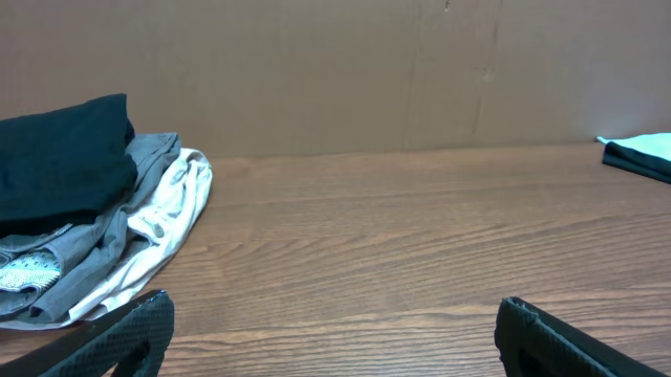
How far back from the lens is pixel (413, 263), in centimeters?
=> around 37.3cm
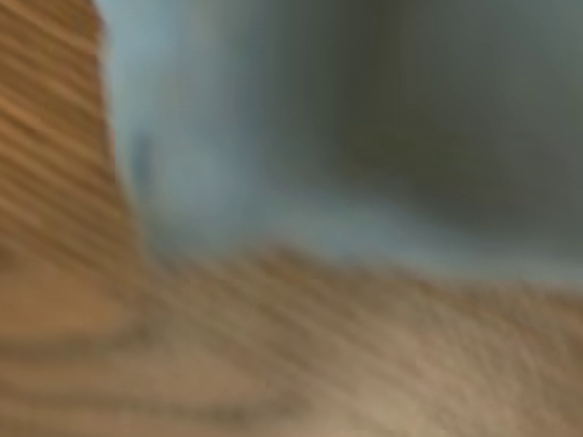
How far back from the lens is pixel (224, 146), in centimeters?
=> around 13.2cm
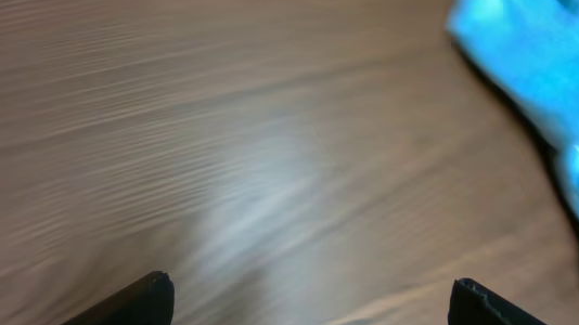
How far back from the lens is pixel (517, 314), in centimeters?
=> around 6.8cm
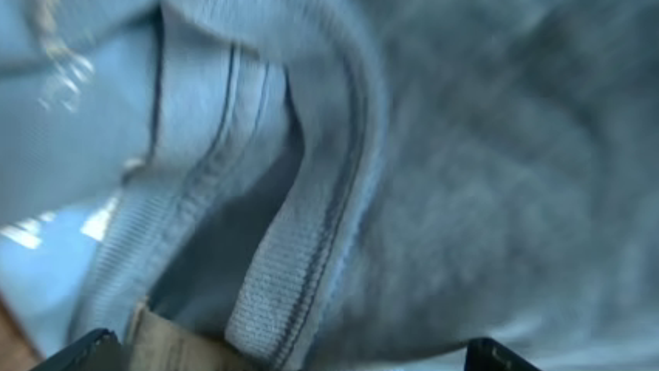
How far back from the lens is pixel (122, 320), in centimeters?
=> around 14.0cm
